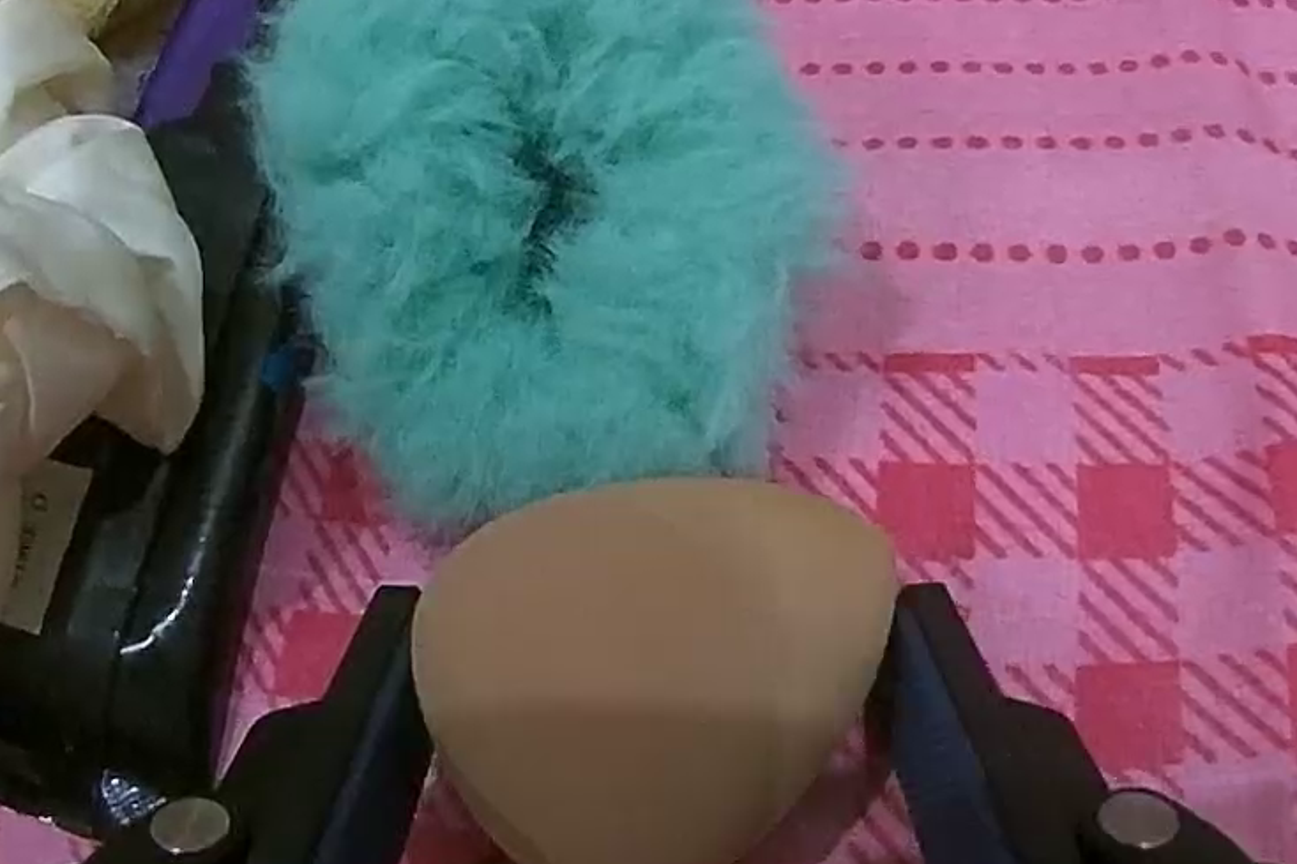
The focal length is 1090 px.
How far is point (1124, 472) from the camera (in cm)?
12.9
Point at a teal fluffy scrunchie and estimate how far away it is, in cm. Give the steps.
Position in the image: (541, 214)
Endpoints: (282, 260), (820, 125)
Size in pixels = sqrt((820 - 282)**2 + (260 - 125)**2) = 555 px
Actual size ~ 6.7 cm
Depth = focal length * actual size / size in pixels = 1090 * 6.7 / 555 = 13.2 cm
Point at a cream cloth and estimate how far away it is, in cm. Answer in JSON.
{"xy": [13, 320], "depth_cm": 10.1}
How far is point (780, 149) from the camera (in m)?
0.123
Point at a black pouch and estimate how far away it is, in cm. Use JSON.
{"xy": [151, 552], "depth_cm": 13.0}
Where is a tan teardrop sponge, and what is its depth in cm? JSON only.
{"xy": [649, 695], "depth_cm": 9.5}
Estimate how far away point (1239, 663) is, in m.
0.112
